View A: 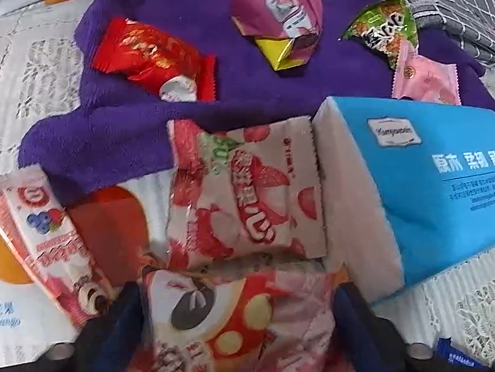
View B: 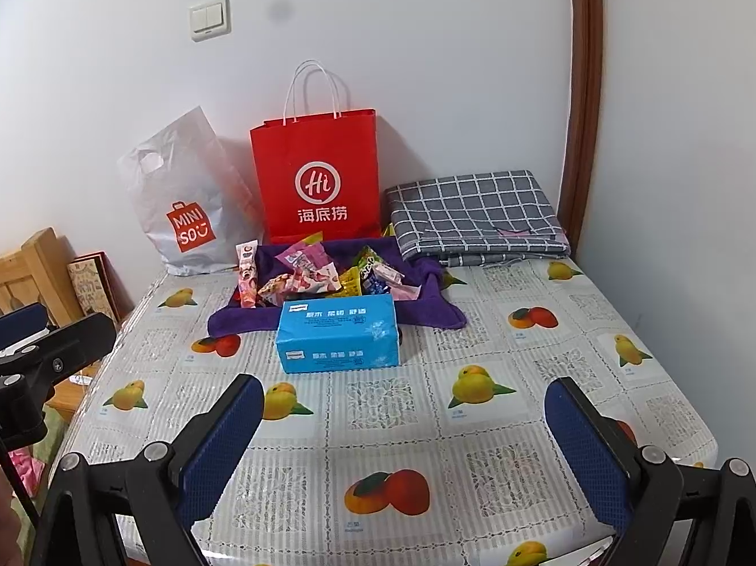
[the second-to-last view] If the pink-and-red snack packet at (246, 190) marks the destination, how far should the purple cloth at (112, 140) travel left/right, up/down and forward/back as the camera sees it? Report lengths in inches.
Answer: 2.3 inches to the right, 0.9 inches down and 0.4 inches forward.
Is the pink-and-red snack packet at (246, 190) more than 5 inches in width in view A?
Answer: No.
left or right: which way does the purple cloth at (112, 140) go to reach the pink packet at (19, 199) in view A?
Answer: Left.
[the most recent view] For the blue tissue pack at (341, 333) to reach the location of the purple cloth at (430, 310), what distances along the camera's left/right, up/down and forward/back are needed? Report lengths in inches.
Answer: 4.5 inches to the right, 0.8 inches up and 3.5 inches forward.
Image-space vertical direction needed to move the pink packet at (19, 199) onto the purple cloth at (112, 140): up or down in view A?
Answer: Up.
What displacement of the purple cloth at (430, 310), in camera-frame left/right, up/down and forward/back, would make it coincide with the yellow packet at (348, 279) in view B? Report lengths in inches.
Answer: 4.8 inches to the left, 1.8 inches up and 0.5 inches forward.
